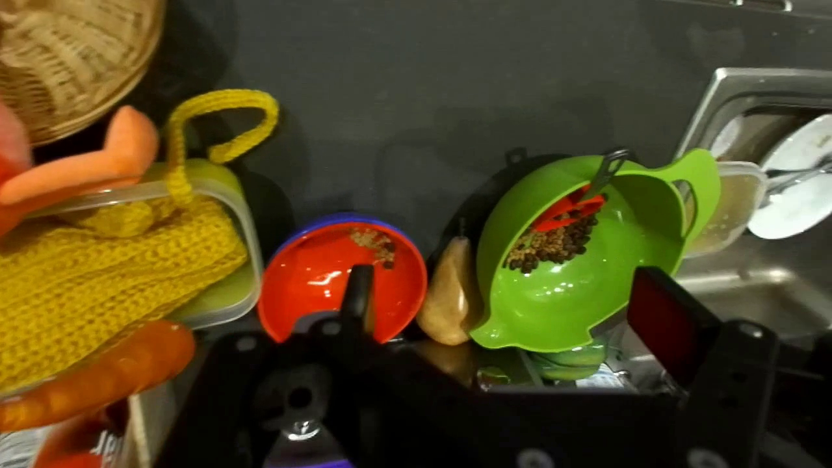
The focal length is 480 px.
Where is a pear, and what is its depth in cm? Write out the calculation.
Pixel: (449, 314)
Opposite edges: (438, 342), (472, 257)
Apparent size = √((472 - 438)² + (342 - 257)²) = 92 px
True size ≈ 9.0 cm
Depth = focal length × true size / apparent size = 480 × 9.0 / 92 = 47.0 cm
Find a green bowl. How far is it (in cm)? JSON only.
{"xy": [547, 304], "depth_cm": 48.5}
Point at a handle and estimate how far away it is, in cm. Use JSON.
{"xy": [694, 169], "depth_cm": 38.2}
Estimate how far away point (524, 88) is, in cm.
39.5
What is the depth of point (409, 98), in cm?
37.3
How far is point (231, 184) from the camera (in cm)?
32.2
